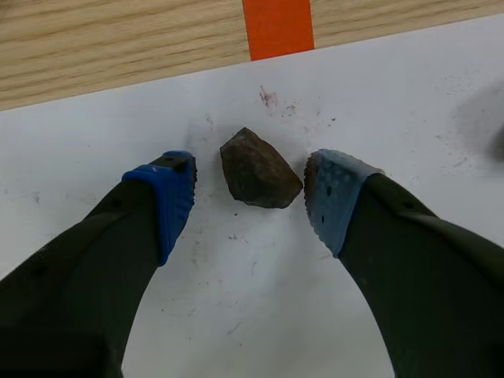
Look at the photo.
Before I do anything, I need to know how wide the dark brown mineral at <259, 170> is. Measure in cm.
2.7 cm
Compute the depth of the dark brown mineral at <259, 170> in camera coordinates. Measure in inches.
4.0 in
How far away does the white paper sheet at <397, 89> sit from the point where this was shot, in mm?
113 mm
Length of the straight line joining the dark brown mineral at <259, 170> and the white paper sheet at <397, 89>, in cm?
5.3 cm
